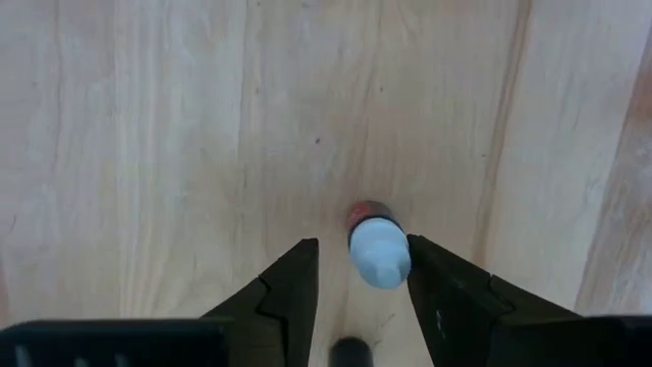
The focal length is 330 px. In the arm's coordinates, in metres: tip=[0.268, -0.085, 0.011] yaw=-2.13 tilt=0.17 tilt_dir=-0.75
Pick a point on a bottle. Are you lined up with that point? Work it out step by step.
Bottle: pixel (379, 248)
Spot straight below the gripper: (359, 244)
Error right in the image ≈ 0.003 m
Error up in the image ≈ 0.007 m
Image right, in the arm's axes = (cos(yaw), sin(yaw)) = (cos(-2.13), sin(-2.13)) = (-0.531, -0.848)
Image up, in the arm's axes = (-sin(yaw), cos(yaw)) = (0.848, -0.531)
Move = error right * image right + error up * image up = 0.003 * (-0.531, -0.848) + 0.007 * (0.848, -0.531) = (0.004, -0.006) m
Goal = tip + move = (0.268, -0.085) + (0.004, -0.006) = (0.272, -0.091) m
Distance to move = sqrt(0.004^2 + (-0.006)^2) = 0.007 m
Lined up (within 0.02 m)? 0.007 < 0.02, so yes
